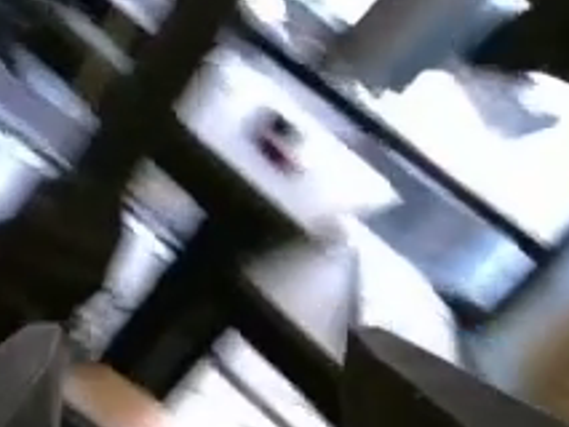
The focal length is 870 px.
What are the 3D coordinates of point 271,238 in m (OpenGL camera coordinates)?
(-0.018, -0.027, -0.937)

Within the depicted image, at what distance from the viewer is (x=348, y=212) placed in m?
1.14

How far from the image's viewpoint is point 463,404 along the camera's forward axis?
0.279ft

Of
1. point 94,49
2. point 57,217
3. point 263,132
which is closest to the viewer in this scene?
point 57,217

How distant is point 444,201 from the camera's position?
11.594 ft

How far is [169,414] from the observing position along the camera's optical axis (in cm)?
73.4

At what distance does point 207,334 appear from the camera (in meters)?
0.97

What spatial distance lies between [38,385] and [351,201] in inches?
43.52

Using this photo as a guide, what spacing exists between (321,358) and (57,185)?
47.4 cm

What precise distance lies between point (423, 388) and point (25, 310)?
0.46 meters

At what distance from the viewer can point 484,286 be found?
3610 millimetres

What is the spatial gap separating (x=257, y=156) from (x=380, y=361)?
940 mm

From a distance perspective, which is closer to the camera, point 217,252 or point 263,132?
point 217,252

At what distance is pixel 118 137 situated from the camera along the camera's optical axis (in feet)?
1.63

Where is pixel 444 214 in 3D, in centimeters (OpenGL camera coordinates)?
(60.4, -0.5, -355.2)

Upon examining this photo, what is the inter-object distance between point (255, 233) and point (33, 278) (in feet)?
1.50

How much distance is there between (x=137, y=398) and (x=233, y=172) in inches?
11.66

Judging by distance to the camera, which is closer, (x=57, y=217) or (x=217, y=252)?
(x=57, y=217)

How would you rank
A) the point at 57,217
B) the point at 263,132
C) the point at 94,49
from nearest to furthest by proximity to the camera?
1. the point at 57,217
2. the point at 94,49
3. the point at 263,132

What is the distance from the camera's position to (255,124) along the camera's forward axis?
1150mm

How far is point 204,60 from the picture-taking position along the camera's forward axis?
50.7 centimetres

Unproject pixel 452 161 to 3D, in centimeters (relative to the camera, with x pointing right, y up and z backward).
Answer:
(63.0, 20.2, -353.0)

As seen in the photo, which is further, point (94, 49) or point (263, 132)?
point (263, 132)
